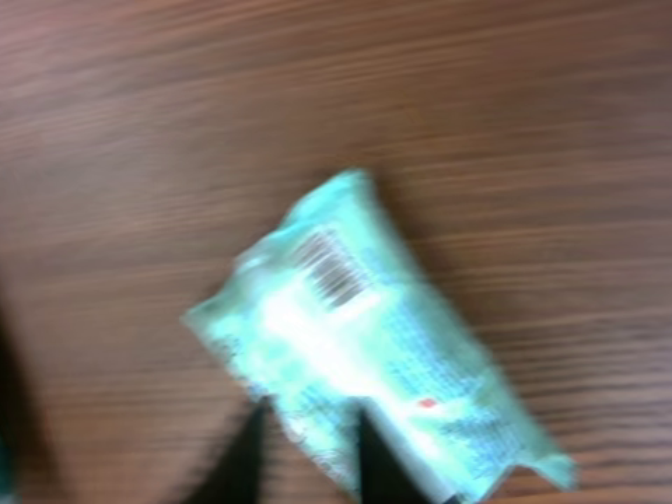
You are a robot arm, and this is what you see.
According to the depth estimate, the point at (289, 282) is 0.150 m from the camera.
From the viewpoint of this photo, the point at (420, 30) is 0.146 m away.
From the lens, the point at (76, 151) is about 0.168 m away.
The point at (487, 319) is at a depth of 0.168 m.
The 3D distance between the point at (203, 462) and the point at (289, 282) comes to 0.106 m.
